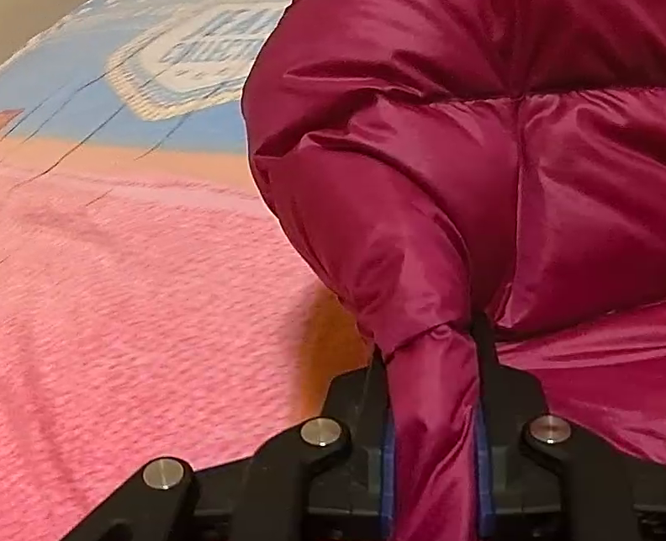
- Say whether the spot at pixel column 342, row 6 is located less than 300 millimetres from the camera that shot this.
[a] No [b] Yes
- b
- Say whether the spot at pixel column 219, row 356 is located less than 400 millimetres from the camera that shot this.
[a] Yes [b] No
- a
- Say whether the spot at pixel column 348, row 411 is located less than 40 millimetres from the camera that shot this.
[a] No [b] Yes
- a
